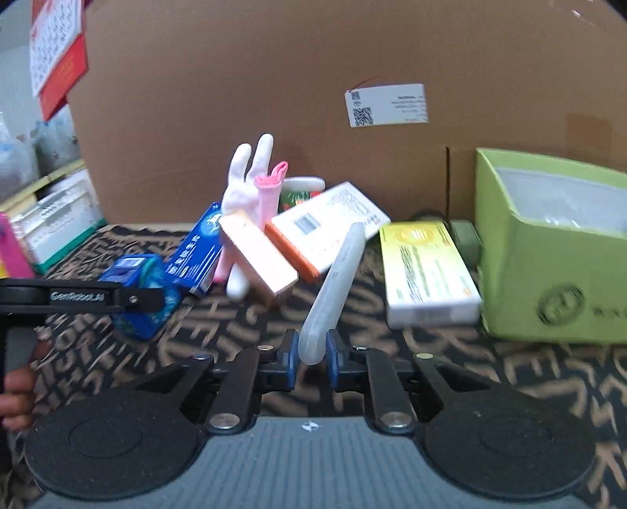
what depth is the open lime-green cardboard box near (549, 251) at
115 mm.
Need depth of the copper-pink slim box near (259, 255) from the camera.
216 mm.
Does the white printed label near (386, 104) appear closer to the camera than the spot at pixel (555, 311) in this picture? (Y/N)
N.
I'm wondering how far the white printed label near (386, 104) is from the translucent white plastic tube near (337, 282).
197 mm.
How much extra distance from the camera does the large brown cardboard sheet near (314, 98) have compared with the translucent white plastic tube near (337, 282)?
105 mm.
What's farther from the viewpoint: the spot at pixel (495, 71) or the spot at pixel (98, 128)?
The spot at pixel (98, 128).
